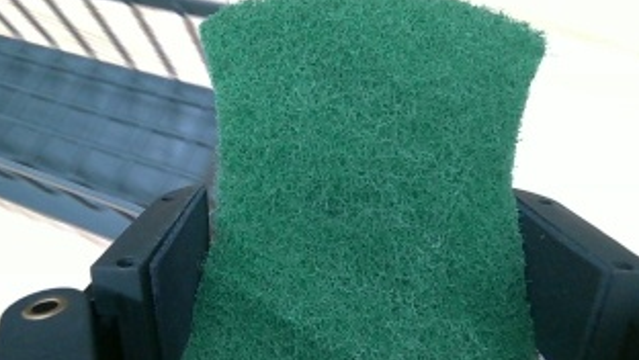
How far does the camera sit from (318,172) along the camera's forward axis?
0.281ft

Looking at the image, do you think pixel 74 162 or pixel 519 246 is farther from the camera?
pixel 74 162

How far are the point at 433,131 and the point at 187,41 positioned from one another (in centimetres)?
26.5

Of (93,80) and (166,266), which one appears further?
(93,80)

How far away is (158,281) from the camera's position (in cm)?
6.9

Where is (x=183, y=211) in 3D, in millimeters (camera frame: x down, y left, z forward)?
(6, 26, 86)

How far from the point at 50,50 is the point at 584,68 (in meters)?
0.321

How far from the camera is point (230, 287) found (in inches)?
3.25

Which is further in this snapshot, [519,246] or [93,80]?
[93,80]

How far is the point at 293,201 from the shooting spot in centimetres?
8.5

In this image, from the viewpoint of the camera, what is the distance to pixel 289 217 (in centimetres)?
8.4

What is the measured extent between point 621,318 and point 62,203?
0.263m

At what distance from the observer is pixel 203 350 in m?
0.081

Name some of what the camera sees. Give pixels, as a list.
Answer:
- dark wire basket [35,109]

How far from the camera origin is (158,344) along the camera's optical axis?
0.230 feet

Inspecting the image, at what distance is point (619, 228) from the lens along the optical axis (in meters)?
0.224

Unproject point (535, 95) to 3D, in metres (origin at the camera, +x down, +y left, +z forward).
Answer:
(-0.050, -0.126, 0.263)

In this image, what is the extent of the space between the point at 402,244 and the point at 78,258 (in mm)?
230
